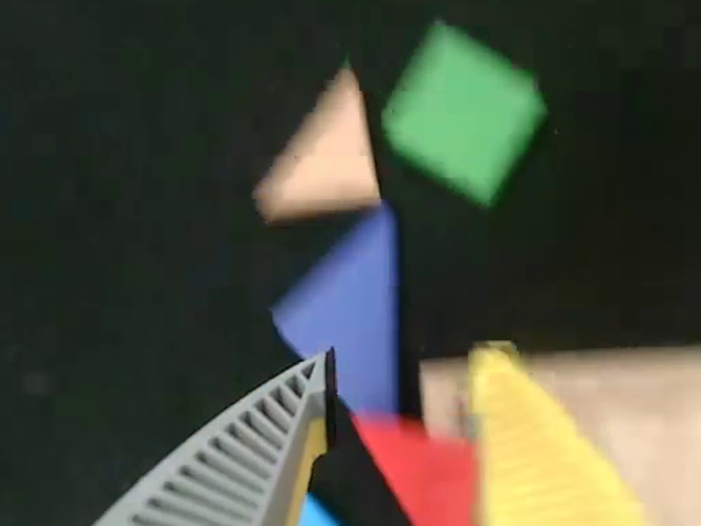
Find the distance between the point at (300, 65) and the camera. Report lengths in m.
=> The point at (300, 65) sits about 0.195 meters away.
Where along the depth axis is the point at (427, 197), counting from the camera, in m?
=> Roughly 0.188 meters.
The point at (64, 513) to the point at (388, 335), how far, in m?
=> I'd say 0.102 meters.
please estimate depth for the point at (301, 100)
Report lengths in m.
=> The point at (301, 100) sits about 0.193 meters away.
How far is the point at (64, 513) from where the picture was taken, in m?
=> Approximately 0.171 meters.
